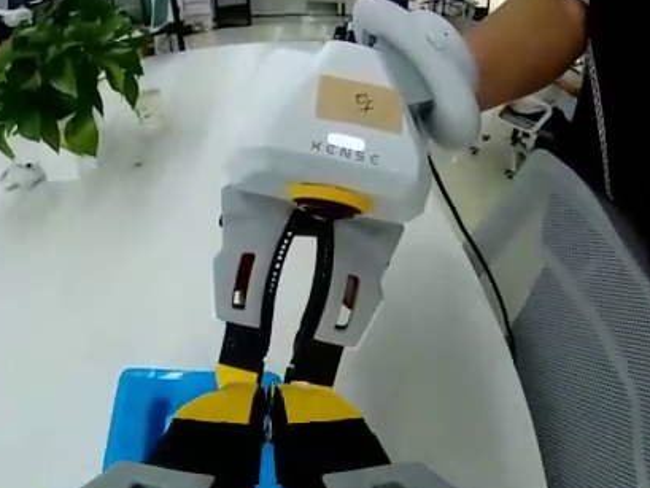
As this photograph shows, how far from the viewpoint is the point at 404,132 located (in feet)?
0.30

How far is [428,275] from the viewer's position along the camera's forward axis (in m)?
0.37

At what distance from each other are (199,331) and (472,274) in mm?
310

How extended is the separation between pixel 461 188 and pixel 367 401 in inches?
72.71

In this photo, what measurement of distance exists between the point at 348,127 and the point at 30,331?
394 millimetres

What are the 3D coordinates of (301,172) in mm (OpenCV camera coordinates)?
(-7, -20, 94)

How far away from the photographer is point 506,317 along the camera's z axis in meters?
0.35

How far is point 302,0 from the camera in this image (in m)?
4.78

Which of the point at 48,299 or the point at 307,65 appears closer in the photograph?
the point at 307,65

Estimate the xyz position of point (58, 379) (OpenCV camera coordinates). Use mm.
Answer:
(-251, 138, 229)

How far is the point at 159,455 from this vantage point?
2.29 inches

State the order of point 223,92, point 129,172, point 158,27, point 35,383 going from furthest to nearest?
point 158,27
point 223,92
point 129,172
point 35,383

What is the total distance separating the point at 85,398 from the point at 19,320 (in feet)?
0.50

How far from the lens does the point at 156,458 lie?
5.7 centimetres

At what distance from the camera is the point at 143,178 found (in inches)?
18.97

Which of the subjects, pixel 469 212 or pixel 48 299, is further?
pixel 469 212

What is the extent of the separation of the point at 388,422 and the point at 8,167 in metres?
0.77

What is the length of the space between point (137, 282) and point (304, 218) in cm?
27.6

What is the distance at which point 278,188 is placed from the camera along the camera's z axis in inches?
4.07

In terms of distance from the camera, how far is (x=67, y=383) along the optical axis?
0.23 meters

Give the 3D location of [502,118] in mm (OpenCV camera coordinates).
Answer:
(1156, -759, 1803)

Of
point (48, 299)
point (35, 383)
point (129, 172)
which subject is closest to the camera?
point (35, 383)

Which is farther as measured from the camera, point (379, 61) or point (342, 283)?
point (342, 283)
